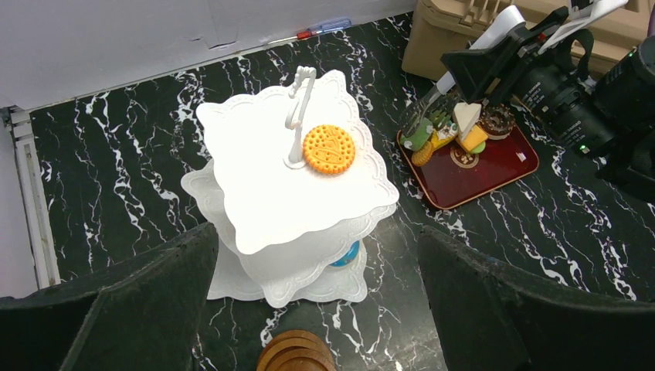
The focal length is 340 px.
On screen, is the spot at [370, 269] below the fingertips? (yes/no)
yes

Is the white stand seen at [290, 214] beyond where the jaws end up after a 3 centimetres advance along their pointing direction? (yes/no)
yes

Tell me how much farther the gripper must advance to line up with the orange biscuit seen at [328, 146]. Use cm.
14

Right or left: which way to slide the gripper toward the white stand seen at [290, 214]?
left

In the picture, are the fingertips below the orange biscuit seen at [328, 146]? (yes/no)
yes

